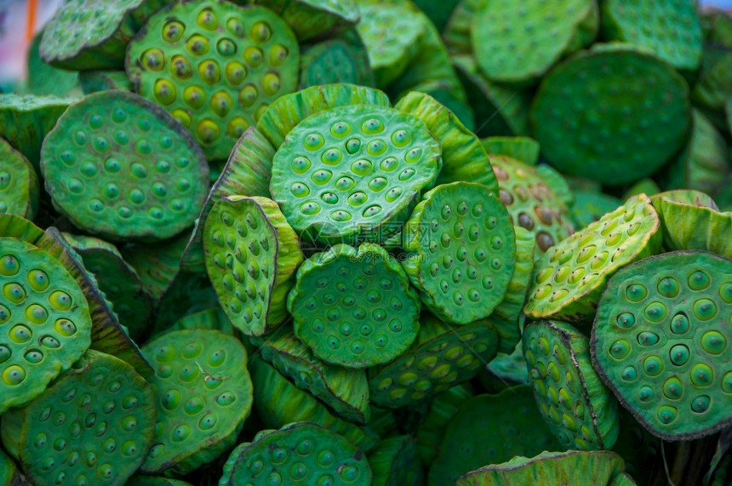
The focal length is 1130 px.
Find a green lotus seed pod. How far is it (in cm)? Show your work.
Position in the image: (124, 168)
Edge pixels: (51, 131), (199, 208)
Apparent size = √((199 - 51)² + (208 - 131)²) = 167 px
Actual size ≈ 10.0 cm
Distance = focal length × actual size / apparent size = 1130 × 10.0 / 167 = 67.7 cm
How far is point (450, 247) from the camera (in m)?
0.620
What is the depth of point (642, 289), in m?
0.588
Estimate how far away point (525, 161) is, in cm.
80.1
